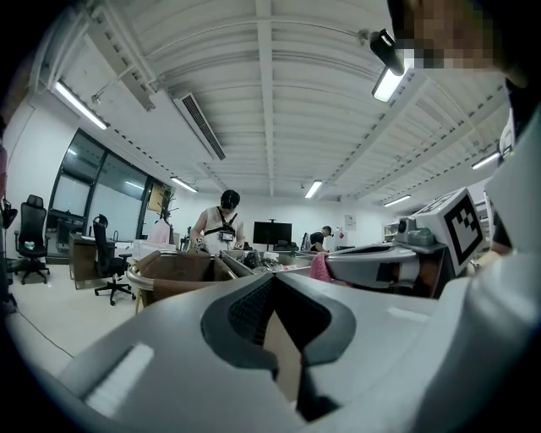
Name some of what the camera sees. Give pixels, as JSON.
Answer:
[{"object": "cloth", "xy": [319, 267]}]

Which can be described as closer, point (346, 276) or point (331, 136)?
point (346, 276)

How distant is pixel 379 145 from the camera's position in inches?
78.19

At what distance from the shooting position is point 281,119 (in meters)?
1.888

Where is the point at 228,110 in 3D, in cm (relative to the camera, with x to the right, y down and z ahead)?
(-71.4, -162.8, 171.8)

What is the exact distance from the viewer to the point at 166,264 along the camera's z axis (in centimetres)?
50.0

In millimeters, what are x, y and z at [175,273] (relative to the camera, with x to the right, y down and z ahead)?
(-493, 326, 518)

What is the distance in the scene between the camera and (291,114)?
178.3cm

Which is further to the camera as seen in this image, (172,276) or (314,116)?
(314,116)

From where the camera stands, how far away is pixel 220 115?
5.897 feet

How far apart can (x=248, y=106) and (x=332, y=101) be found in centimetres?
128.8

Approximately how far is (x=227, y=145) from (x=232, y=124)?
559 millimetres

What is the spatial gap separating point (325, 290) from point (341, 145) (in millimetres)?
2934

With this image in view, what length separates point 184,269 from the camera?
0.553 metres

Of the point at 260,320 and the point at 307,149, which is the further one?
the point at 307,149

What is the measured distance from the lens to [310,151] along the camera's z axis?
2.544 m

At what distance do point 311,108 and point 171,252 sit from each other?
2400 mm

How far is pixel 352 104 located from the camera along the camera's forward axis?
55.92 inches
